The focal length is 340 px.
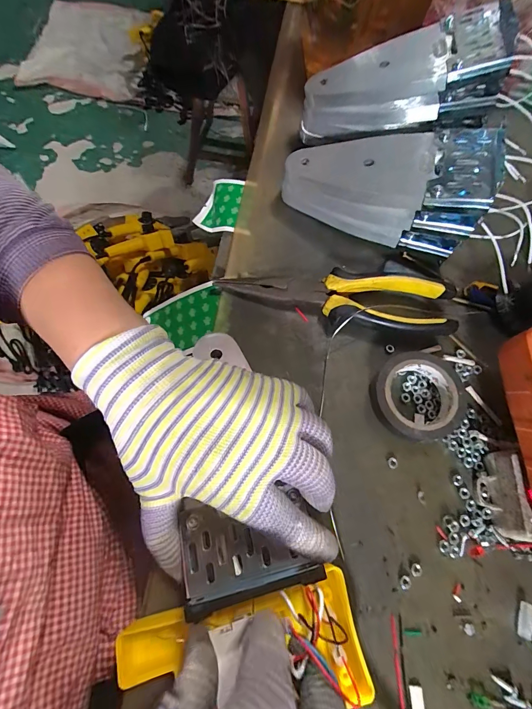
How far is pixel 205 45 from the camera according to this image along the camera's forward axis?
58.2 cm

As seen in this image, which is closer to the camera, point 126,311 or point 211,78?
point 126,311

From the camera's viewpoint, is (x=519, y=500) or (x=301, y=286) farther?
(x=301, y=286)

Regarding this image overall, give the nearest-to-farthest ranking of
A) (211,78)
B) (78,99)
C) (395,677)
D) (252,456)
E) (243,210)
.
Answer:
(252,456), (395,677), (243,210), (211,78), (78,99)

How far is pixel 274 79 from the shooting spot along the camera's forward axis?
38.2 centimetres

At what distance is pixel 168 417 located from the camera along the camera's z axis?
0.178 metres

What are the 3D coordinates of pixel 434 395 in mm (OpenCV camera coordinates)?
(130, 31, 262)

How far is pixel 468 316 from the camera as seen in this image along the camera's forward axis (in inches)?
11.10

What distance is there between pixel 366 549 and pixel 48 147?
160.7 cm

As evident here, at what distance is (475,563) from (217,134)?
1590 millimetres

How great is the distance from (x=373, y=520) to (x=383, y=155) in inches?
10.87

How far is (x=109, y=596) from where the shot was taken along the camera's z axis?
27.1cm

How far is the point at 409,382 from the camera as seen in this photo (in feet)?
0.865

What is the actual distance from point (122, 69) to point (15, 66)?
385 millimetres

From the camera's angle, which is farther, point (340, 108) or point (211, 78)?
point (211, 78)

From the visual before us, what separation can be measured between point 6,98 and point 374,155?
1743 mm

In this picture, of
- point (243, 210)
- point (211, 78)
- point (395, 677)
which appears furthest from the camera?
point (211, 78)

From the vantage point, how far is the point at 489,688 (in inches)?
8.22

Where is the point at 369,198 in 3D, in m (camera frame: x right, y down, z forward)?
(0.082, -0.125, 0.262)

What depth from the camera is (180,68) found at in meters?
0.744

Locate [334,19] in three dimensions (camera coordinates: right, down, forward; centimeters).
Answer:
(6.9, -33.5, 31.9)

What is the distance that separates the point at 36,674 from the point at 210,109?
5.537ft

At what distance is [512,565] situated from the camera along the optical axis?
0.227 meters
